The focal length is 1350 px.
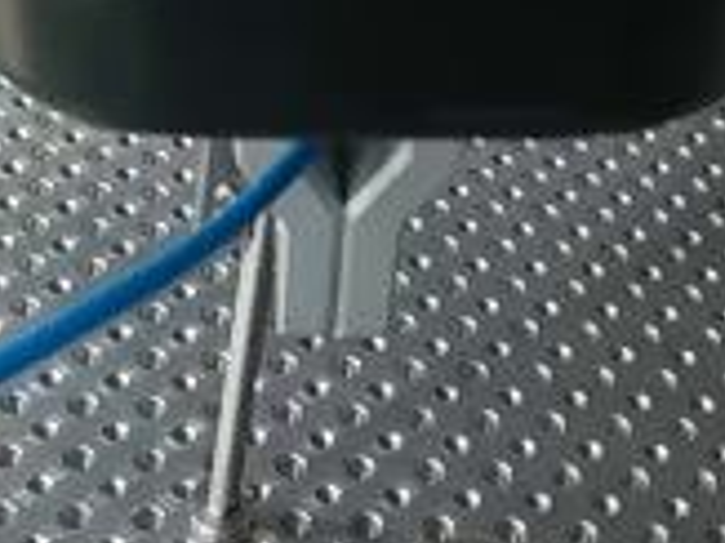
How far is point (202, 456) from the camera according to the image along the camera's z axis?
382mm

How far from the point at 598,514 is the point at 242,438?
111 millimetres

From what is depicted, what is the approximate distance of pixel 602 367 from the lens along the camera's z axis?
435 millimetres

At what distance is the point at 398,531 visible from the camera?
1.226 feet

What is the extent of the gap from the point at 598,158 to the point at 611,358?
0.351 feet

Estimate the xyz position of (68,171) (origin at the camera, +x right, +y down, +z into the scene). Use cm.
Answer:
(-10.3, -3.5, 46.9)

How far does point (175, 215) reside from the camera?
1.514 ft

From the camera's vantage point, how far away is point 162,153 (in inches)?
18.99

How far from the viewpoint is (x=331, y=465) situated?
38.7 centimetres

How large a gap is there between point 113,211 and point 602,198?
0.583 feet

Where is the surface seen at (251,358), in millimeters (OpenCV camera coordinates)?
(-27, 21, 322)

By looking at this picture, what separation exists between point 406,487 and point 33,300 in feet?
0.43

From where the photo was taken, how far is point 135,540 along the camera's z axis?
0.36 metres

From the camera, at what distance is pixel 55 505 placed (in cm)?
36.0

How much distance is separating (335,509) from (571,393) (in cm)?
9.1

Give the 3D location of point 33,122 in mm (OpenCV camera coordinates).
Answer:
(-120, -55, 484)

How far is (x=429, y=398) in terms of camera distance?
41.3 cm

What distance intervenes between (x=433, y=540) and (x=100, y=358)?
113 mm
